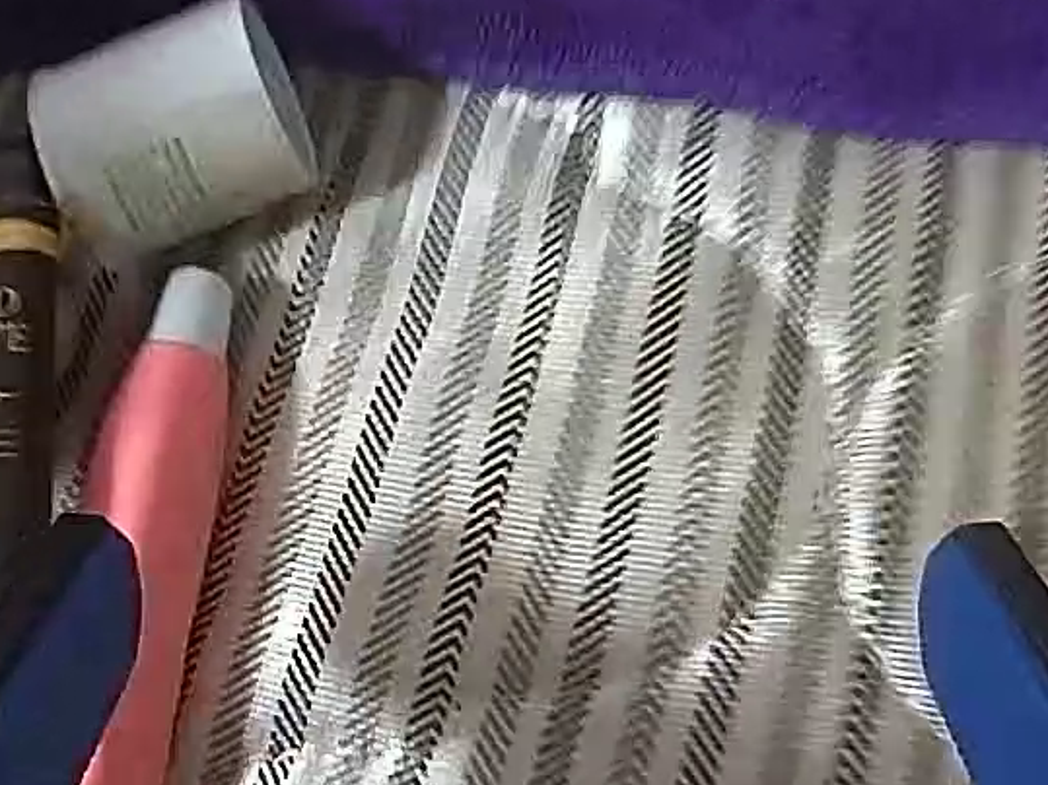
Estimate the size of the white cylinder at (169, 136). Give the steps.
Real span ≈ 2.9 cm
Edges: (128, 38), (213, 238)
Apparent span = √((213 - 128)² + (238 - 38)²) = 217 px
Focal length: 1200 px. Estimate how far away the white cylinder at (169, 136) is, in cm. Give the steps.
Distance = focal length · real span / apparent span = 1200 · 2.9 / 217 = 16.0 cm
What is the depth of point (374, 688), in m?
0.13
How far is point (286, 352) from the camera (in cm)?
15.6
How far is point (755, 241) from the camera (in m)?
0.15
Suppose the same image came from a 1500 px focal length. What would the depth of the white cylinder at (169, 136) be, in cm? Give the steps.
Distance = focal length · real span / apparent span = 1500 · 2.9 / 217 = 20.0 cm
